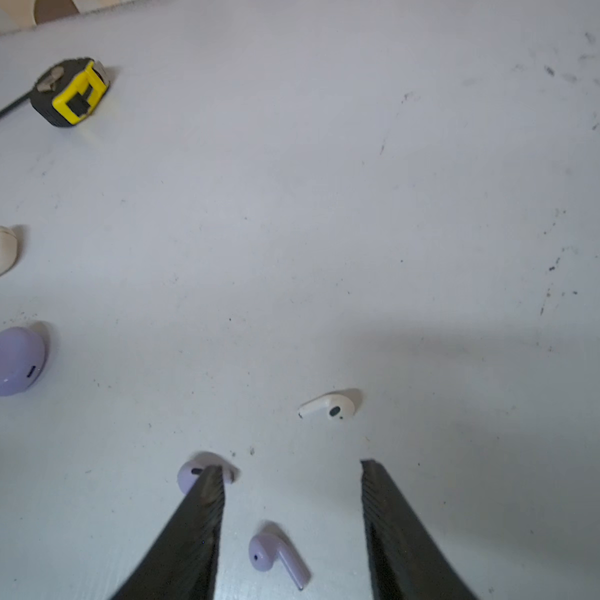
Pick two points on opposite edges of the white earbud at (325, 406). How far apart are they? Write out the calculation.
Actual size: about 3.1 cm
Opposite edges: (300, 406), (354, 406)
Size in the image = 354 - 300 = 54 px
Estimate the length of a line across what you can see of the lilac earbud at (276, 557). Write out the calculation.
Actual size: about 3.3 cm
Opposite edges: (249, 544), (309, 572)
Size in the image = sqrt((309 - 249)^2 + (572 - 544)^2) = 66 px
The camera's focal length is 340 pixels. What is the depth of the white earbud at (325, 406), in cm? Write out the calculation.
Distance from the camera = focal length * actual size / size in the image = 340 * 3.1 / 54 = 19.5 cm
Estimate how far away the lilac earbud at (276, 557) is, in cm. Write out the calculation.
Distance from the camera = focal length * actual size / size in the image = 340 * 3.3 / 66 = 17.0 cm
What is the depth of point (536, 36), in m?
0.255
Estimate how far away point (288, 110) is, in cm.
29.8
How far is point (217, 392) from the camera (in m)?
0.217
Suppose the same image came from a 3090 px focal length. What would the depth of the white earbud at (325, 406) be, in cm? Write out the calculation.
Distance from the camera = focal length * actual size / size in the image = 3090 * 3.1 / 54 = 177.4 cm
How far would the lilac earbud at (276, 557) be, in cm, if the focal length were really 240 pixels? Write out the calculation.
Distance from the camera = focal length * actual size / size in the image = 240 * 3.3 / 66 = 12.0 cm
